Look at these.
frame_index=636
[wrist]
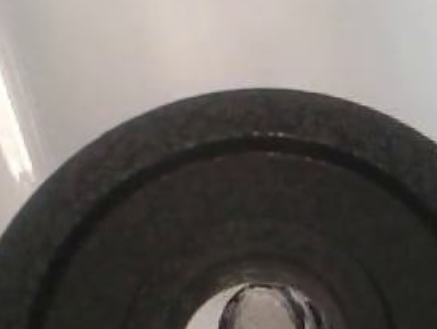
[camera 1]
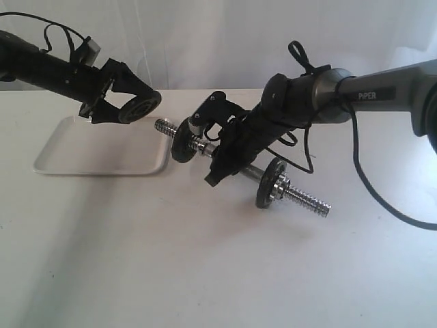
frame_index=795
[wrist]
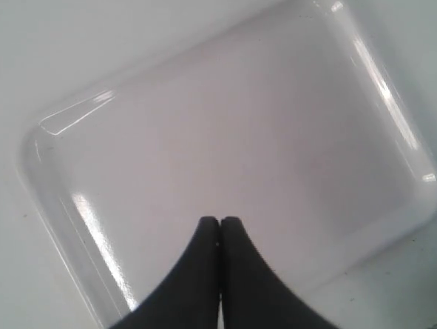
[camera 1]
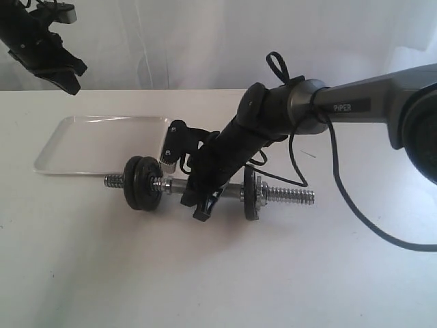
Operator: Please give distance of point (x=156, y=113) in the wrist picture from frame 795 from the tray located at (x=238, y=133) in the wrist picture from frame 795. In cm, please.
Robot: ~6.2 cm
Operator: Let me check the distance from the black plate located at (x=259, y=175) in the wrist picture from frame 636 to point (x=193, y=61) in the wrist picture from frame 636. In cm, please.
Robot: ~17.5 cm
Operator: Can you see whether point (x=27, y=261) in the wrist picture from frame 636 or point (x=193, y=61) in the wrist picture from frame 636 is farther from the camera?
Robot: Point (x=193, y=61) in the wrist picture from frame 636
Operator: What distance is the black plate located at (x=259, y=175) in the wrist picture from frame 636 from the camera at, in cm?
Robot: ~11.7 cm
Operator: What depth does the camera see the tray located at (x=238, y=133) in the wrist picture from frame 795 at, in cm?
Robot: ~27.0 cm
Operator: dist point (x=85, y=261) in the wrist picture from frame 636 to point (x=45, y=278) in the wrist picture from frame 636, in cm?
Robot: ~0.6 cm
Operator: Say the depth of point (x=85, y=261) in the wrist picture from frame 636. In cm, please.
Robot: ~11.5 cm
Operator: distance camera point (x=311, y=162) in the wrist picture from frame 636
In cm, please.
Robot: ~11.6 cm
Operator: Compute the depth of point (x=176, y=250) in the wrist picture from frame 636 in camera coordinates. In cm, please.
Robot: ~11.5 cm
